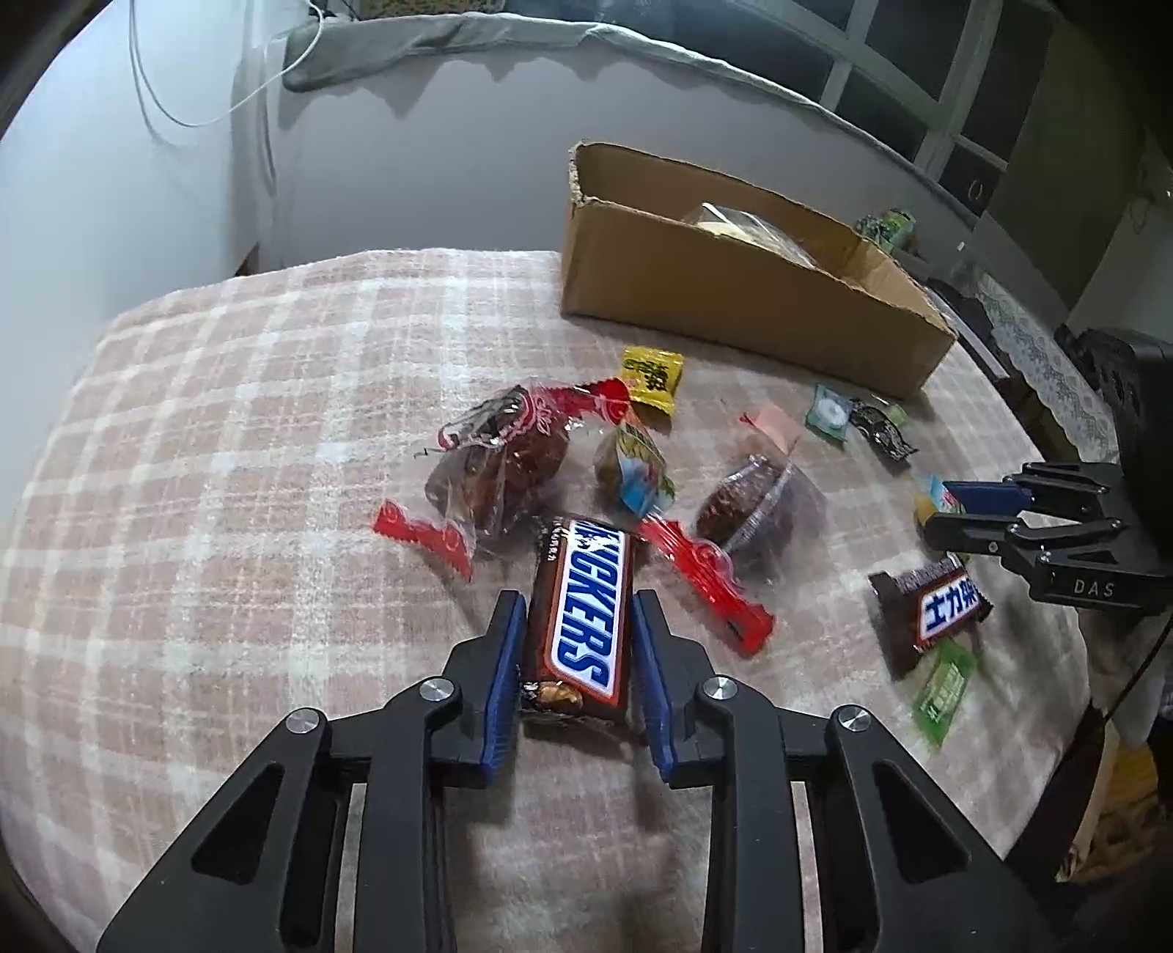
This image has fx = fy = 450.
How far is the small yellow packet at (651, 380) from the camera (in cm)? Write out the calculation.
Real span: about 2.5 cm
Edge pixels: (620, 374), (677, 385)
Span in pixels = sqrt((677 - 620)^2 + (385 - 374)^2) = 58 px
Distance from the camera = focal length * real span / span in pixels = 450 * 2.5 / 58 = 19.4 cm
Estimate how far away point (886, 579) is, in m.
0.144
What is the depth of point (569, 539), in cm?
12.1
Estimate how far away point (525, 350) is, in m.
0.198
